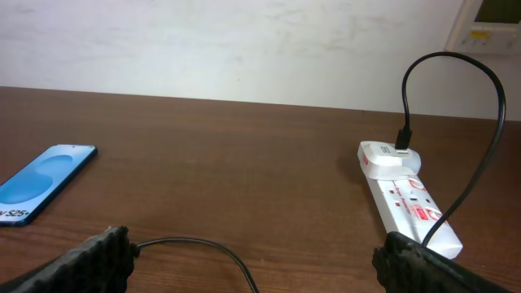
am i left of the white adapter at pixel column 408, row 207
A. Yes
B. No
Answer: A
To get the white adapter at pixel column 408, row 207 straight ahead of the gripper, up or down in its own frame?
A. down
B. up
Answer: A
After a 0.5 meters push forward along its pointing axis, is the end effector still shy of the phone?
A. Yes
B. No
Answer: B
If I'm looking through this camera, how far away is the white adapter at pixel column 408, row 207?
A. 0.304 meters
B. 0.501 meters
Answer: A
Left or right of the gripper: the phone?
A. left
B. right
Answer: A
